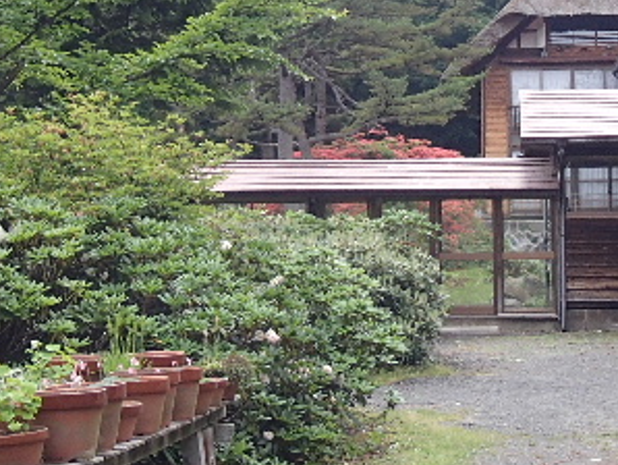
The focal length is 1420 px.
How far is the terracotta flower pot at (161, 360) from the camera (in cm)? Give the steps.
Edge pixels: (134, 357), (188, 357)
Physical size ~ 23.7 cm
Apparent size = 188 - 134 = 54 px
Depth = focal length * physical size / apparent size = 1420 * 23.7 / 54 = 623.2 cm
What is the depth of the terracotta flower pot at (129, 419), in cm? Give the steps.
Edge pixels: (132, 400), (124, 442)
Physical size ~ 16.0 cm
Apparent size = sqrt((132 - 124)**2 + (442 - 400)**2) = 43 px
Depth = focal length * physical size / apparent size = 1420 * 16.0 / 43 = 528.4 cm
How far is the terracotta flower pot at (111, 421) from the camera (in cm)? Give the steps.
Edge pixels: (115, 379), (108, 451)
Physical size ~ 25.6 cm
Apparent size = sqrt((115 - 108)**2 + (451 - 379)**2) = 72 px
Depth = focal length * physical size / apparent size = 1420 * 25.6 / 72 = 504.9 cm
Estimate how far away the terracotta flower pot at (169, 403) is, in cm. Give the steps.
Edge pixels: (146, 369), (165, 427)
Physical size ~ 25.0 cm
Apparent size = sqrt((165 - 146)**2 + (427 - 369)**2) = 61 px
Depth = focal length * physical size / apparent size = 1420 * 25.0 / 61 = 582.0 cm
